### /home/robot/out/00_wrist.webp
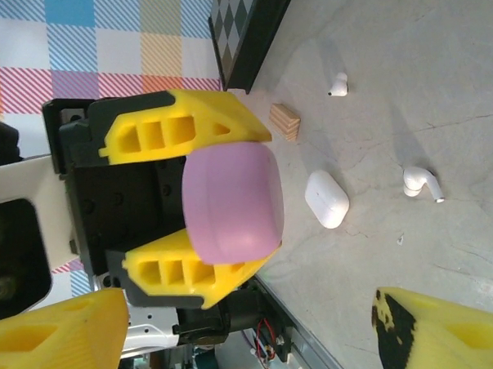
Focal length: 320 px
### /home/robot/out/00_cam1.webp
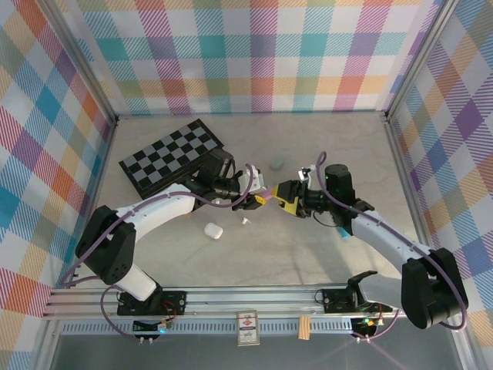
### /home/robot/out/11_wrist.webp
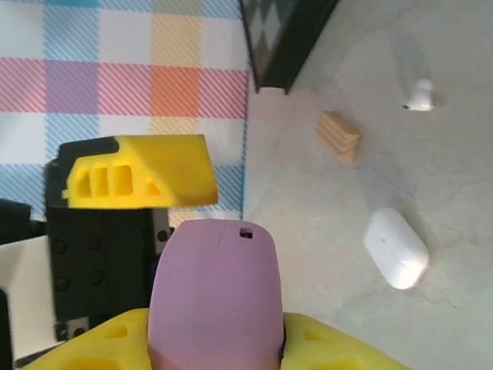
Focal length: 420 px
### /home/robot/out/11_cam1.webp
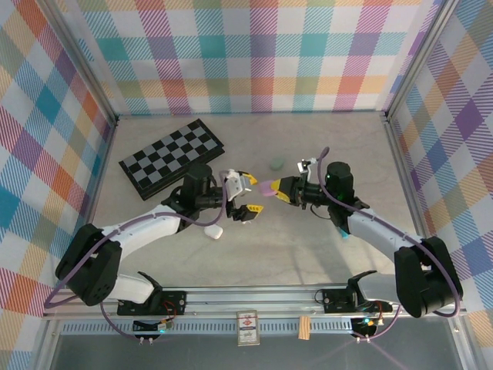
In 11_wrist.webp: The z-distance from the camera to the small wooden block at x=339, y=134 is 40.4 centimetres.
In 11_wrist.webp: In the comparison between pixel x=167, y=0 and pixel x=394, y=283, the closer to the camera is pixel x=394, y=283.
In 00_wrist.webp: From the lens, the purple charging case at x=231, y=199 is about 10.0 centimetres away.
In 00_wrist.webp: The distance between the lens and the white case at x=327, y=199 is 31.7 centimetres.
